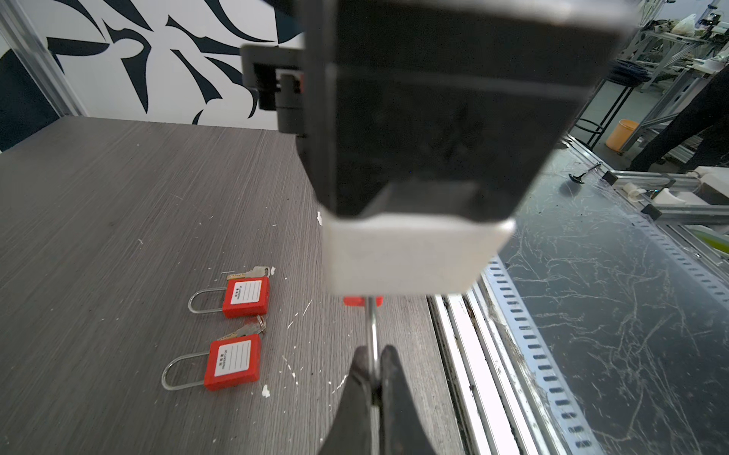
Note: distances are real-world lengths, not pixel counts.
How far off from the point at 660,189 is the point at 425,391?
0.736 meters

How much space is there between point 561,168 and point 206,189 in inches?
30.93

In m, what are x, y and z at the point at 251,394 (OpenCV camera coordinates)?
(-0.122, 0.165, 0.252)

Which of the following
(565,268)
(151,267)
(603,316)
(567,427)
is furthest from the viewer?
(565,268)

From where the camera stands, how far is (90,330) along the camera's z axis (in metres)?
0.273

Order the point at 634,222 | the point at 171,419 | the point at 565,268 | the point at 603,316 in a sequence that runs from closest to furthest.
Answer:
the point at 171,419 < the point at 603,316 < the point at 565,268 < the point at 634,222

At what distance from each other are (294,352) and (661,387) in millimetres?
429

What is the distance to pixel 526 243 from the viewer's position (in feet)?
1.440

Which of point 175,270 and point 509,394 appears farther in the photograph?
point 175,270

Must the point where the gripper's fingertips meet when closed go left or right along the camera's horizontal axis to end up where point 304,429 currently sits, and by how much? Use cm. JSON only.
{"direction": "left", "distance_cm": 6.5}

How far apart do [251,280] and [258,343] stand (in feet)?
0.252

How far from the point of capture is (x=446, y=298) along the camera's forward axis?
35.4cm

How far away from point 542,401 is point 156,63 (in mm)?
875

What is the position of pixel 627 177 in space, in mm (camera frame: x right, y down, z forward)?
(593, -87, 596)

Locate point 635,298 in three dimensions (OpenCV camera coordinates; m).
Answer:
(0.395, 0.115, 0.385)

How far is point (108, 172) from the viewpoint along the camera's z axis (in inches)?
17.47

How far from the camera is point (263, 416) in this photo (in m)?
0.242

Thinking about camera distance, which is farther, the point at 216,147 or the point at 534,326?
the point at 216,147

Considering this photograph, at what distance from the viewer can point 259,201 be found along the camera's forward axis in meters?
0.439

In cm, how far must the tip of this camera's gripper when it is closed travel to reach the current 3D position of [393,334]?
23.4

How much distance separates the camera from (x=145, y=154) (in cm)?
49.0

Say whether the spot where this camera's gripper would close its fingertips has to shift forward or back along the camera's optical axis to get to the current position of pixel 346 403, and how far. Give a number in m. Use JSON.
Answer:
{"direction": "back", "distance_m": 0.027}

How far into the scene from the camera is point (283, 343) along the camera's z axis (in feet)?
0.944

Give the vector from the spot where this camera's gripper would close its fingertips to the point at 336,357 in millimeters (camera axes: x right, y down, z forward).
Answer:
(-41, 96, 190)

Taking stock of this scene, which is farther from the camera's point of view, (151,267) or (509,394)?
(151,267)

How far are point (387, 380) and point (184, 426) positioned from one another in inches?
10.63

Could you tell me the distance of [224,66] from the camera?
57.3 cm
